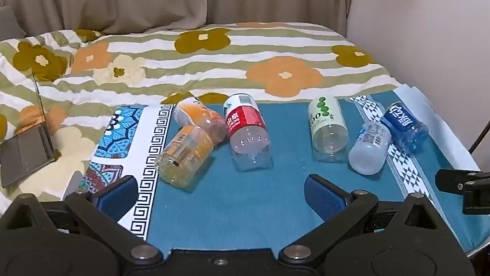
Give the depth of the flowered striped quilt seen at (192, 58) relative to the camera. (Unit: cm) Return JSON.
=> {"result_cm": 108.5}
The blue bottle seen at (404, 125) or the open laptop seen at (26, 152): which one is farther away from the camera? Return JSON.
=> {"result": "open laptop"}
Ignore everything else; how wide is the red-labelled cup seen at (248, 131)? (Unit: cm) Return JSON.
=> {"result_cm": 5.8}
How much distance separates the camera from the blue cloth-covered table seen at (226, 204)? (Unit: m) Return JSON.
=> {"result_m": 0.351}
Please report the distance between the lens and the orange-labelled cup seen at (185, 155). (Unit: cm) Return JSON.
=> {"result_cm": 35.5}
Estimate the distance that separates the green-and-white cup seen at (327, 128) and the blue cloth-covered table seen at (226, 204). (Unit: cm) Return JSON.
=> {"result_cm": 19.2}
